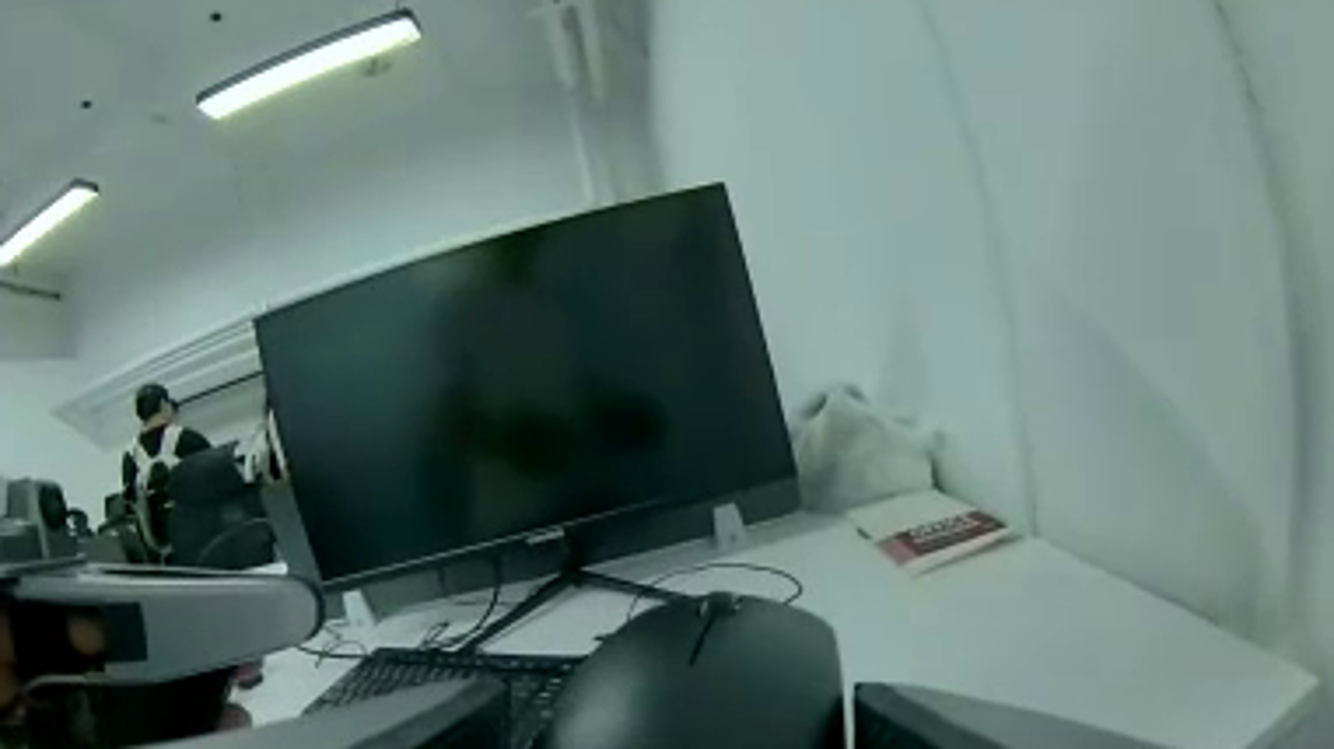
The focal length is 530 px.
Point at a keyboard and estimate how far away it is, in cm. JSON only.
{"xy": [533, 680], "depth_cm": 43.2}
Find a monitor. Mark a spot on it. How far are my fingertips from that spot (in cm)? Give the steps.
Where the fingertips would meet: pixel (654, 663), depth ≈ 10.7 cm
Monitor: pixel (558, 379), depth ≈ 57.6 cm
Forward = object depth - fingertip depth = 57.6 - 10.7 = 46.9 cm
Right of the fingertips ≈ -13.5 cm
Down from the fingertips ≈ -9.2 cm
Distance = √(forward² + right² + down²) = √(46.9² + (-13.5)² + (-9.2)²) = 49.7 cm
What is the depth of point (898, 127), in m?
0.618
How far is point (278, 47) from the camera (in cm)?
190.2
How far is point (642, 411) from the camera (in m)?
0.588
